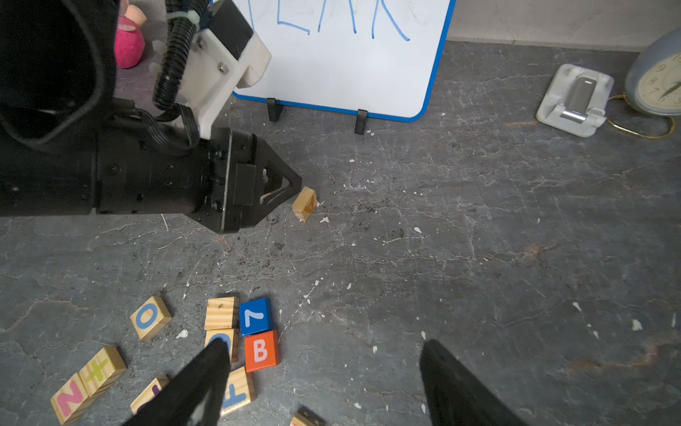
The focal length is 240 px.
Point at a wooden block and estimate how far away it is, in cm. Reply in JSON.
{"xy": [150, 317], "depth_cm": 25.9}
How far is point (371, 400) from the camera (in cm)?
22.2
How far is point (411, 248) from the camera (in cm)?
27.5
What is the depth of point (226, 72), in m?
0.170
